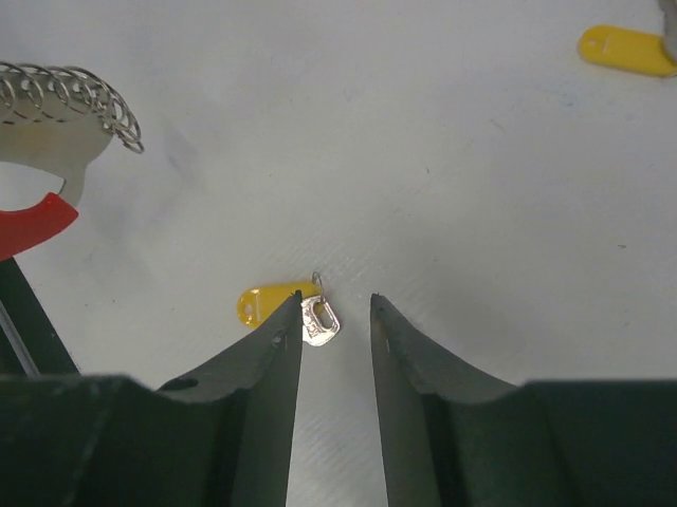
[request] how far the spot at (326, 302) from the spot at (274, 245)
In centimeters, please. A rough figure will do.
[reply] Roughly 4 cm in a straight line.
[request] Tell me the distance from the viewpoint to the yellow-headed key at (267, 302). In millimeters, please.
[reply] It's roughly 213 mm from the lens.
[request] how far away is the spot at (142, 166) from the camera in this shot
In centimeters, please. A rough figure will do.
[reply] Somewhere near 25 cm.
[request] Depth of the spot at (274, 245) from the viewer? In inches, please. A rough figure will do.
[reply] Roughly 9 in from the viewpoint.
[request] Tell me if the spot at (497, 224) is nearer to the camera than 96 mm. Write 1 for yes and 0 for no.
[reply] 0
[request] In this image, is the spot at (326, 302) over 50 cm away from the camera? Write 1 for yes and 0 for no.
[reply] 0
